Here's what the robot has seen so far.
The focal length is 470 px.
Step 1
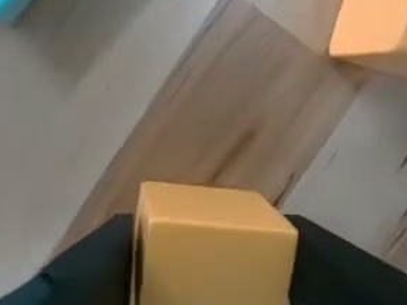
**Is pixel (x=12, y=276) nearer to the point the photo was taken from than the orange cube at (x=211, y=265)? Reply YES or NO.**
NO

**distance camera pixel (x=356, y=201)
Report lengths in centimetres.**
12.8 cm

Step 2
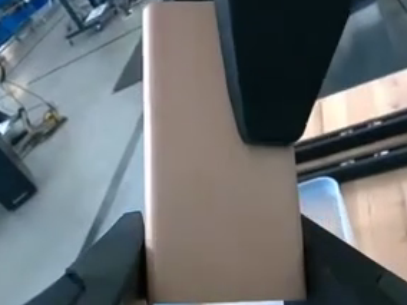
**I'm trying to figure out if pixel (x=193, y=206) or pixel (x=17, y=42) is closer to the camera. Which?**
pixel (x=193, y=206)

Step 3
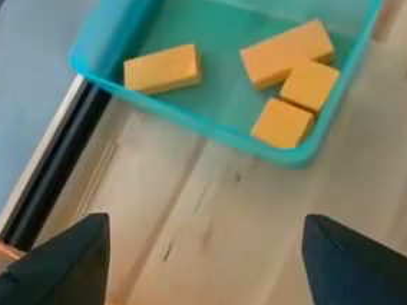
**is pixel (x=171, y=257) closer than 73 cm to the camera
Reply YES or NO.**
YES

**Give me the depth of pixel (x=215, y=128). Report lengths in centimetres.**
29.5 cm

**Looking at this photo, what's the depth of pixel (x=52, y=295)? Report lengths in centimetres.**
6.5 cm

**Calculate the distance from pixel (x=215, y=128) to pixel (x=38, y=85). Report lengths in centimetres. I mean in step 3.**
153.4 cm

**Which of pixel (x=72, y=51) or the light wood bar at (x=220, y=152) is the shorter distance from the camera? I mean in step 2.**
the light wood bar at (x=220, y=152)

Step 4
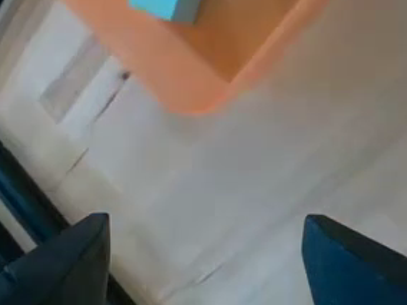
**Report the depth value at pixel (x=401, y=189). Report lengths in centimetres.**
25.1 cm

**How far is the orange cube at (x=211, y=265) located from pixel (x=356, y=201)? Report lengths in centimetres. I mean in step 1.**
5.7 cm

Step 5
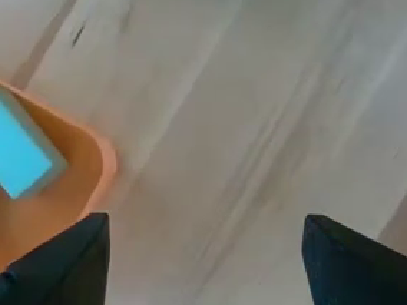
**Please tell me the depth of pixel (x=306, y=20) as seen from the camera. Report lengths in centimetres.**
27.2 cm

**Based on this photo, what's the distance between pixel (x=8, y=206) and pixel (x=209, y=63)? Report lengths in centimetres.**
15.1 cm

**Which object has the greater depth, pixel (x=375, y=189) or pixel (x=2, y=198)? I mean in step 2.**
pixel (x=2, y=198)

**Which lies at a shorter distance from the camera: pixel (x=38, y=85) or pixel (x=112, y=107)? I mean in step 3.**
pixel (x=112, y=107)

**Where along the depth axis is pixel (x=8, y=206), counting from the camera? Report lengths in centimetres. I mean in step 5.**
27.7 cm

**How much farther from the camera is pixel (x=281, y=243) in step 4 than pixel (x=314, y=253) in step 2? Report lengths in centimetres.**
19.5 cm

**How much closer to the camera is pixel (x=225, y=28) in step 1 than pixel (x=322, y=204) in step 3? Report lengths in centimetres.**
19.6 cm

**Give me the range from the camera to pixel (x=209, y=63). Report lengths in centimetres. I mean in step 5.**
27.4 cm

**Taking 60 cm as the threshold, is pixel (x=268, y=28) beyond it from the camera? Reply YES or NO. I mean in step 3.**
NO

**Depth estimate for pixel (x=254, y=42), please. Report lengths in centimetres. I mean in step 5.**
27.3 cm

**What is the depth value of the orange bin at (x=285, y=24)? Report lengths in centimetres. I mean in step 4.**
19.5 cm

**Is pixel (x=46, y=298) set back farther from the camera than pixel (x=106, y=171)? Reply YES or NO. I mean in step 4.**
NO

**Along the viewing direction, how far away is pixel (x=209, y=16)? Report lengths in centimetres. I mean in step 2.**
9.2 cm

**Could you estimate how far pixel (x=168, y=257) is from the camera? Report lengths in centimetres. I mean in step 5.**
27.3 cm

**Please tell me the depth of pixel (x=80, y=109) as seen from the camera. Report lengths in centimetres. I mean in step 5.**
27.7 cm

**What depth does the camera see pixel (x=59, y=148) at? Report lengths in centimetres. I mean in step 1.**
11.1 cm

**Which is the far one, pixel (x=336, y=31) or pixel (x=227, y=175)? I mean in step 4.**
pixel (x=227, y=175)

